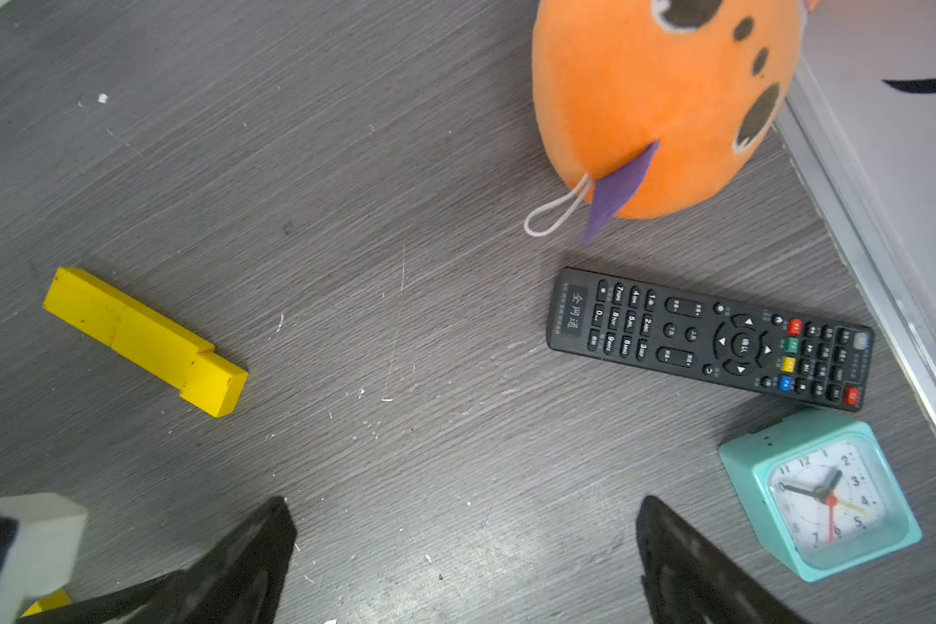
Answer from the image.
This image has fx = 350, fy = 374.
Q1. Measured only along the gripper's pointing direction, how far away from the fingertips is the black remote? (Unit: metres) Round it.
A1. About 0.10 m

Q2. If the end effector should aim straight at the orange plush toy, what in-plane move is needed? (Unit: metres) Round it.
A2. Right by 0.07 m, up by 0.09 m

Q3. Operator check: the black remote left or right of TCP?
A3. Right

Q4. Left/right offset of the teal clock with respect to the end effector? (Unit: metres) Round it.
A4. Right by 0.17 m

Q5. distance camera the orange plush toy
(Unit: metres) Round it.
A5. About 0.13 m

